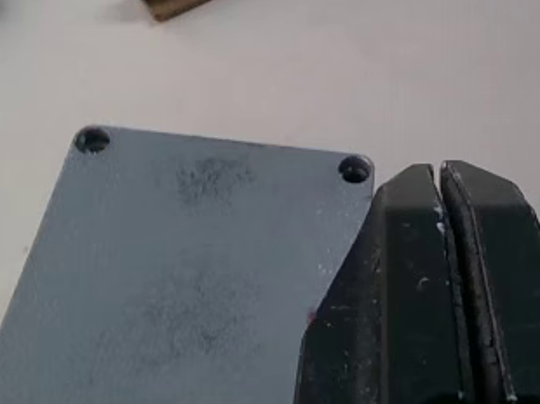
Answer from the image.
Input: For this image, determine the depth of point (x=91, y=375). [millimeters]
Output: about 141 mm
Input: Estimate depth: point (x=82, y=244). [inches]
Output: about 6.1 in
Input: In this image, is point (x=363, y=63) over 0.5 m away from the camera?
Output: no
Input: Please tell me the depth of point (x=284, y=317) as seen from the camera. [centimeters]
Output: about 14.4 cm
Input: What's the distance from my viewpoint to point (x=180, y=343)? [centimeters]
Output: about 14.3 cm
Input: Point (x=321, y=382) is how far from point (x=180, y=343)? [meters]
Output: about 0.084 m
